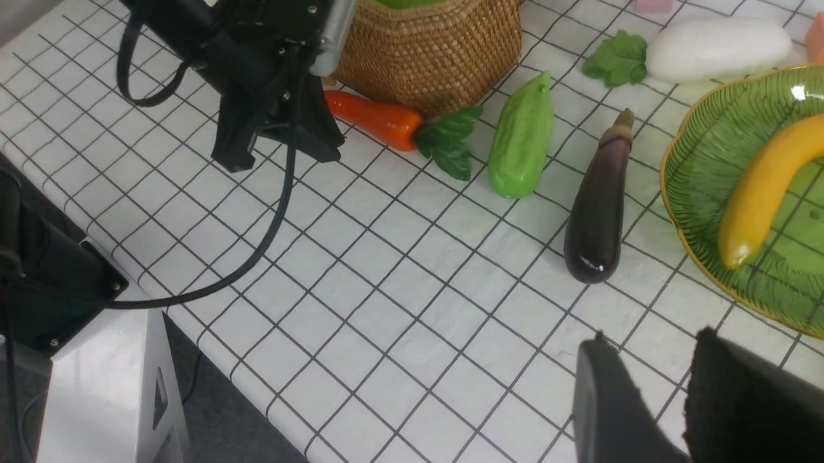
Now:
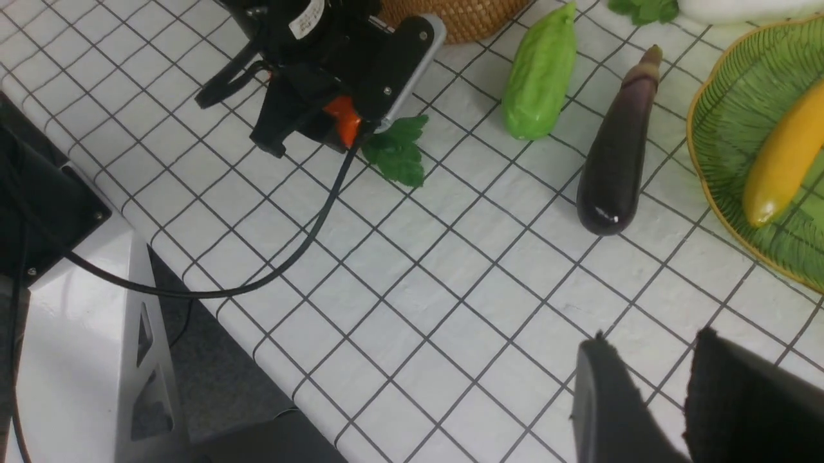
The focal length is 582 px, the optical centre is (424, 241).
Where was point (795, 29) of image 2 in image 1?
[753, 85]
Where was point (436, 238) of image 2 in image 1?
[434, 294]
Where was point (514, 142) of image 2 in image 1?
[502, 201]
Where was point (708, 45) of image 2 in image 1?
[676, 102]
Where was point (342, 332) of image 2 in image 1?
[348, 388]
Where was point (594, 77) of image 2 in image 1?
[572, 139]
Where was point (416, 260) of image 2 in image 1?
[416, 315]
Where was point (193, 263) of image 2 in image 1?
[205, 329]
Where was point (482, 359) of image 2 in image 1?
[483, 409]
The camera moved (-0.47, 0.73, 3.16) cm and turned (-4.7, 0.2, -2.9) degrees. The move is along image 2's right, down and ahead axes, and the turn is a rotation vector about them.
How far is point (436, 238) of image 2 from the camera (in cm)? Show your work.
In image 1: (434, 294)
Lens distortion: small
With the camera's turn undone = (434, 294) rotated by (4.7, -0.2, 2.9) degrees = (430, 247)
Parallax in y = 247 - 238 = 9 px, too small to triangulate
Depth ≈ 47.3 cm
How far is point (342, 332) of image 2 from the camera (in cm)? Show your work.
In image 1: (348, 388)
Lens distortion: small
With the camera's turn undone = (348, 388) rotated by (4.7, -0.2, 2.9) degrees = (341, 334)
Parallax in y = 334 - 332 = 2 px, too small to triangulate
Depth ≈ 44.9 cm
